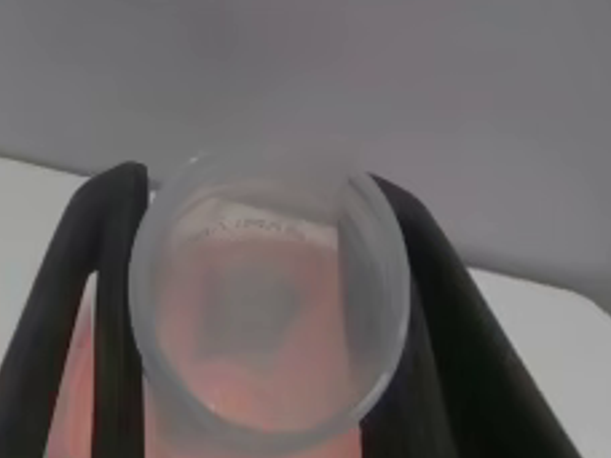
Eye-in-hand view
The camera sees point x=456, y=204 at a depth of 16.0in.
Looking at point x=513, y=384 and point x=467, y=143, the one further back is point x=467, y=143.
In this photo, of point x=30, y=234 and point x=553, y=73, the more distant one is point x=30, y=234.
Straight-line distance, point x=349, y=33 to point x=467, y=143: 3.0in.
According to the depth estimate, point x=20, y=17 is 13.4in from the camera.
